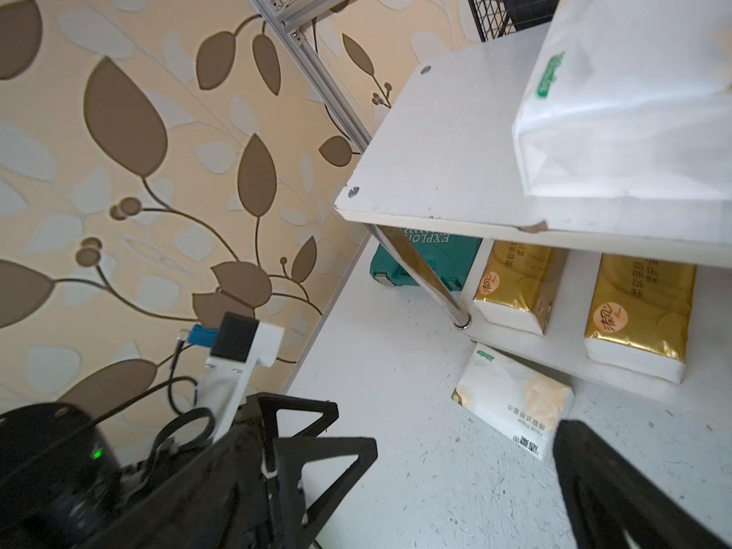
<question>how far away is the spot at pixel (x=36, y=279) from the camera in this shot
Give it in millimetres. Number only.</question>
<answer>491</answer>
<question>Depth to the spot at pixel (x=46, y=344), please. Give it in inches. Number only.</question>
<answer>20.1</answer>
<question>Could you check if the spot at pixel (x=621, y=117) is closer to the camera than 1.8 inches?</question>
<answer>Nope</answer>
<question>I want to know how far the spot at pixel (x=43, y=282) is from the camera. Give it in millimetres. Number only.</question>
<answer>496</answer>
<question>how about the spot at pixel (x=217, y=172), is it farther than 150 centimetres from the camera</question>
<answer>Nope</answer>
